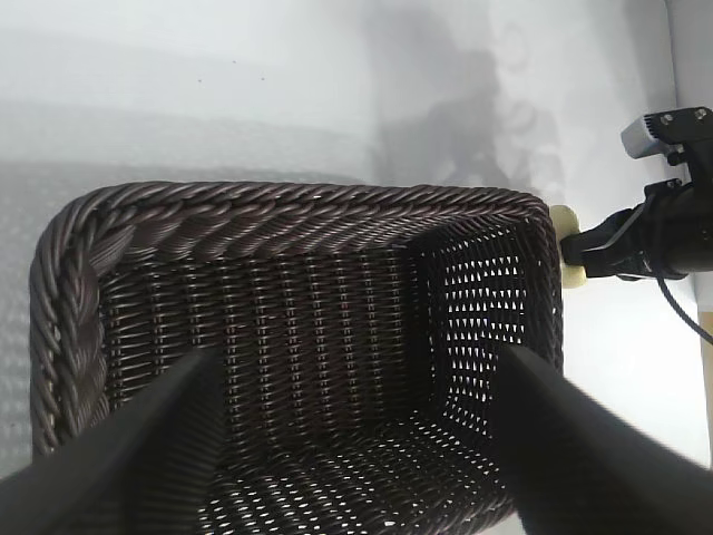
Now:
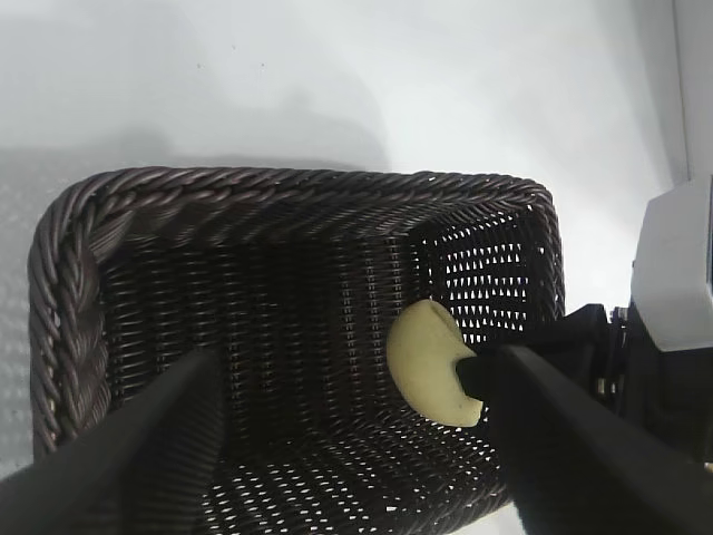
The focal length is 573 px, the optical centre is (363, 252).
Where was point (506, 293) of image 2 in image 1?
[504, 306]
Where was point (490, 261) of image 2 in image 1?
[488, 273]
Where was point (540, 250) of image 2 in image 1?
[538, 263]
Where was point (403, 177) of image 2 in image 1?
[402, 191]
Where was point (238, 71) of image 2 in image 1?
[239, 86]
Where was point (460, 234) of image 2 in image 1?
[458, 247]
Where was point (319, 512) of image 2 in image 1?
[317, 526]
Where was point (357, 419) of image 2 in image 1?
[355, 432]
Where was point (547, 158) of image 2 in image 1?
[544, 172]
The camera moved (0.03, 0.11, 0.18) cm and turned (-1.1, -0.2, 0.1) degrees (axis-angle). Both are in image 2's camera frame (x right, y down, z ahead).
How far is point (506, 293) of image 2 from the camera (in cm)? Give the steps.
In image 1: (504, 306)
Lens distortion: small
Without the rotation = (504, 306) rotated by (1.1, 0.2, -0.1) degrees = (506, 295)
Parallax in y = 295 - 293 = 2 px, too small to triangulate
Depth by eye ≈ 36.4 cm
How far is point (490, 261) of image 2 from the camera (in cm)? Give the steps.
In image 1: (488, 273)
Lens distortion: small
Without the rotation = (488, 273) rotated by (1.1, 0.2, -0.1) degrees = (490, 262)
Parallax in y = 262 - 261 = 1 px, too small to triangulate
Depth by eye ≈ 37.1 cm
